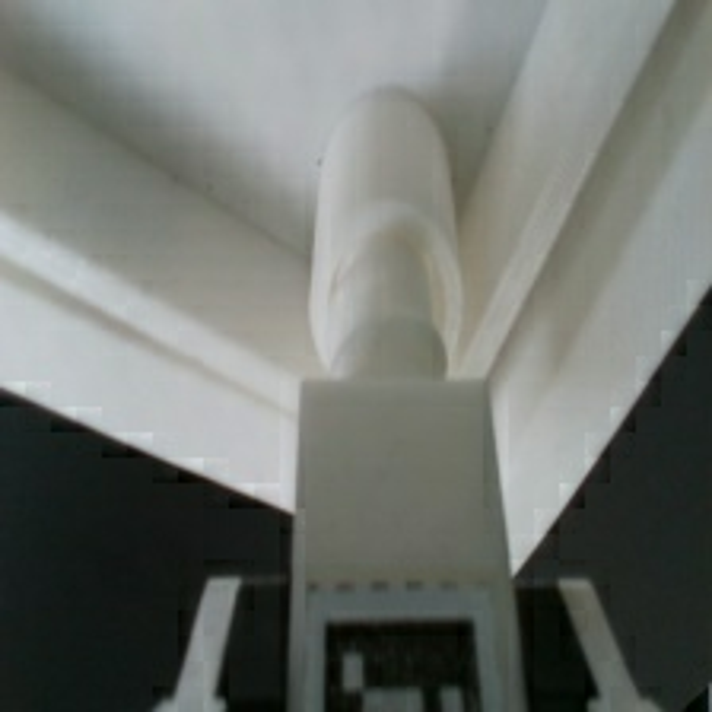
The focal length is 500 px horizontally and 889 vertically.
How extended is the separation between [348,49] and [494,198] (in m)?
0.04

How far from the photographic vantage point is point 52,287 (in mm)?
110

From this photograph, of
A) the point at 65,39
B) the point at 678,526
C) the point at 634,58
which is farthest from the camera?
the point at 678,526

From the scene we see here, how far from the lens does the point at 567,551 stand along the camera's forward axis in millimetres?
190

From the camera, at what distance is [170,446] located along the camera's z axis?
12.6 cm

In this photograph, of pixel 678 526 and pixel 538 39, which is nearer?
pixel 538 39

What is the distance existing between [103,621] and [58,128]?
0.444 ft

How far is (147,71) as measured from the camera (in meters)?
0.11

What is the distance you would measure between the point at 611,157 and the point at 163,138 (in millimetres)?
99

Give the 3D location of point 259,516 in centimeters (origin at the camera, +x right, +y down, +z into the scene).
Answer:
(-3.7, 3.4, 18.0)

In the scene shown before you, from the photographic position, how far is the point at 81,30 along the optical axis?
0.361 ft

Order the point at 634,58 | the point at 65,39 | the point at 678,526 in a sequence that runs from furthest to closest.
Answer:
the point at 678,526 > the point at 65,39 > the point at 634,58

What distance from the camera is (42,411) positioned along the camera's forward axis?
0.16 m

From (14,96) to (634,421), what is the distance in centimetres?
17.9

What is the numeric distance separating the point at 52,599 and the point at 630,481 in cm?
22.1

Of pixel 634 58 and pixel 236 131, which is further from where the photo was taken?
pixel 236 131

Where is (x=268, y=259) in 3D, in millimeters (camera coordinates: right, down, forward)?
(-23, -13, 127)

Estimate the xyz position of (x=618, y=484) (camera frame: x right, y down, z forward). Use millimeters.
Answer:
(90, 26, 176)

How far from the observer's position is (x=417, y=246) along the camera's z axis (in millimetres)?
102

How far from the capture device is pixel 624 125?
97mm

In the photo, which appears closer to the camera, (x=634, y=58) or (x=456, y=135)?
(x=634, y=58)

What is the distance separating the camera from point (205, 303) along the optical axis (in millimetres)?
114
